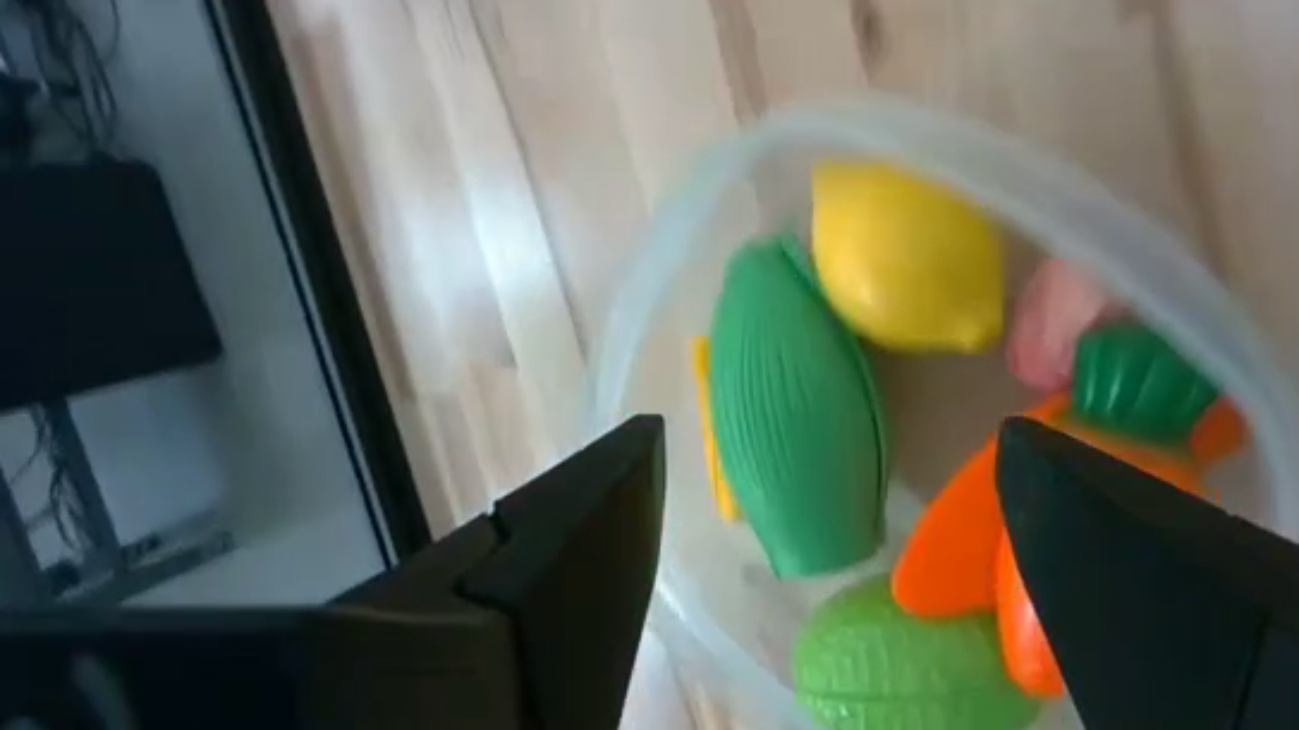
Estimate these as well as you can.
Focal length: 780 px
**If the gripper ignored the item closer to the image's top edge, which of the tupperware or the yellow lemon would it pick?**
the tupperware

**Where, right or left, would the yellow lemon be in a top-bottom flipped copy of the picture?**
right

**In a per-half count of items, which half's total, right or left, does the tupperware add to?**
right

**Mirror this picture across its horizontal midline: is the yellow lemon now right or left of centre?**
right

**Cropping away the half of the image with the tupperware, which half would be kept, left or right?**
left

